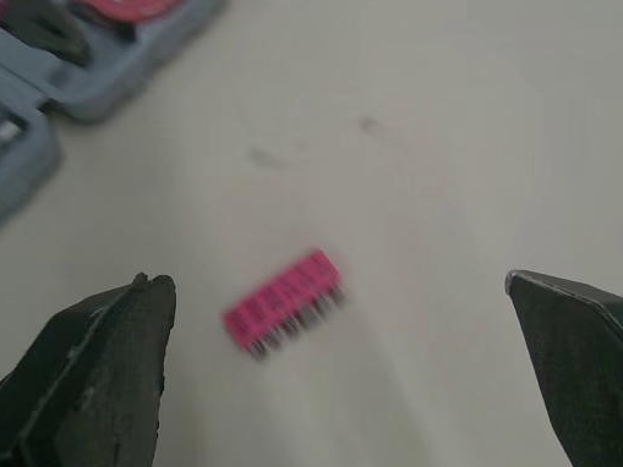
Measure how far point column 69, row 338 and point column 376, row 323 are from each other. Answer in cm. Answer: 12.4
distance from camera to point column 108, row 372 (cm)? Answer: 6.5
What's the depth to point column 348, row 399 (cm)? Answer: 16.3
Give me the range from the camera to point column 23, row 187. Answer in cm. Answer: 20.6
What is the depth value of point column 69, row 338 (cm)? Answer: 6.4
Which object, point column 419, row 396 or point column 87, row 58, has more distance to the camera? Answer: point column 87, row 58
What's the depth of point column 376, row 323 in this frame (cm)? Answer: 17.4
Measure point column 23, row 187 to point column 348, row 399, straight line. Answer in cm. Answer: 16.3
